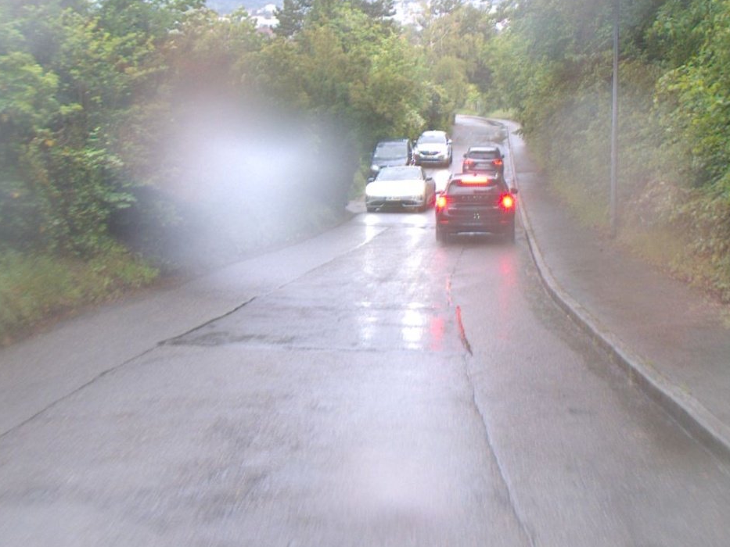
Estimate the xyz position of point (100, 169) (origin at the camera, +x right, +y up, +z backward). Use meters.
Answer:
(-3.34, 1.26, -16.01)

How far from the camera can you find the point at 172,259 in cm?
1731

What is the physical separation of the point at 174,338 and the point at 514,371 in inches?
121

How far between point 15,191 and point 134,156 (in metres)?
4.10

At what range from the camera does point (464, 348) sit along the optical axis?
35.9ft

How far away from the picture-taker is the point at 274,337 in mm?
11201

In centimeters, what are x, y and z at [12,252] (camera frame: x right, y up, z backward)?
(-339, 20, -1224)

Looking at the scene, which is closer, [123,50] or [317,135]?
[123,50]

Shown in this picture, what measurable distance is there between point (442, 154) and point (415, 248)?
4074 centimetres

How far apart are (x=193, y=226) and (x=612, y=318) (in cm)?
891

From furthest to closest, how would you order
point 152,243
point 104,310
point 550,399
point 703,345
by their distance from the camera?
point 152,243 > point 104,310 > point 703,345 > point 550,399

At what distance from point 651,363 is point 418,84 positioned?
6325cm

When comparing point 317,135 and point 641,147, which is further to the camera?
point 317,135

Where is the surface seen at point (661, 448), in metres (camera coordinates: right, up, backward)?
(1.70, -0.95, -7.26)

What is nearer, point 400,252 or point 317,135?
point 400,252

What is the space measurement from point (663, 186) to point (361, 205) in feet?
64.4

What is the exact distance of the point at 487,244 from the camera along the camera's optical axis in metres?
25.3

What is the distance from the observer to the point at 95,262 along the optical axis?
566 inches

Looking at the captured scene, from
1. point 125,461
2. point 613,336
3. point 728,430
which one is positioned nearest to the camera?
point 125,461

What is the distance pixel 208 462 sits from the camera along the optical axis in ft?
21.7

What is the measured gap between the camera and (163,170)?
16904 millimetres

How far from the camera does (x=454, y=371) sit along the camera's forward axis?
383 inches

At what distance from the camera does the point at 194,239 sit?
18.7 m
